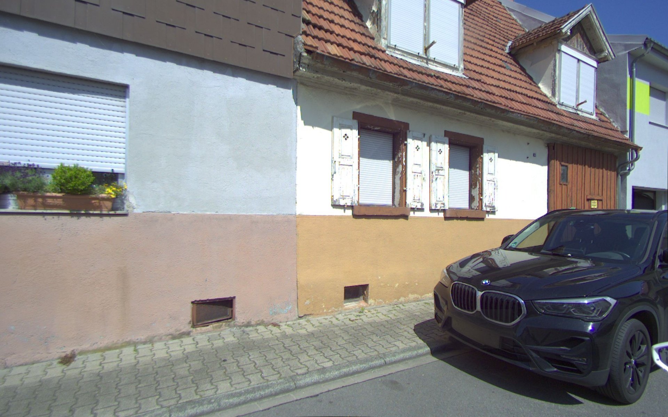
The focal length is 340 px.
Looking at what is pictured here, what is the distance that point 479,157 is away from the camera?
6.62 metres

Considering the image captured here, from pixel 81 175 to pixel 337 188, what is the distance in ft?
9.77

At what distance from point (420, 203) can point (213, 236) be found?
3.40m

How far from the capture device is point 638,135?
992 centimetres

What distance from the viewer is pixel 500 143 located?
276 inches

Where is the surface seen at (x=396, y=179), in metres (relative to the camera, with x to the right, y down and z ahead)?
(0.99, -0.50, 5.66)

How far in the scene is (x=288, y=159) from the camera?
459 centimetres

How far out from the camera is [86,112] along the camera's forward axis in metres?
3.54

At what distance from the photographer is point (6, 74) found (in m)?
3.21

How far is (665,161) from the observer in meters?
10.7

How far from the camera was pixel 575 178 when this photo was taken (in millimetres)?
8378

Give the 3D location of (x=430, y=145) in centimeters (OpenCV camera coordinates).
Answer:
(162, -108, 589)

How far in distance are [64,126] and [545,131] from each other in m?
8.35

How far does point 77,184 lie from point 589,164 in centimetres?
1049

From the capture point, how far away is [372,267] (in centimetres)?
522

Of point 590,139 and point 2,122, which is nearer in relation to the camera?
point 2,122

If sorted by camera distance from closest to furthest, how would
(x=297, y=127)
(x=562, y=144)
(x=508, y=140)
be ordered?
(x=297, y=127), (x=508, y=140), (x=562, y=144)

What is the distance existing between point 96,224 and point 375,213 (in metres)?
3.53

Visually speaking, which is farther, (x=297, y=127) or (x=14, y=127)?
(x=297, y=127)

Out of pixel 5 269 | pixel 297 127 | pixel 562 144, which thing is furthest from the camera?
pixel 562 144

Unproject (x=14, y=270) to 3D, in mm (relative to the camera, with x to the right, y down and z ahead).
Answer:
(-2946, 523, 3131)

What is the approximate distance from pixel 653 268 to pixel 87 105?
582 cm
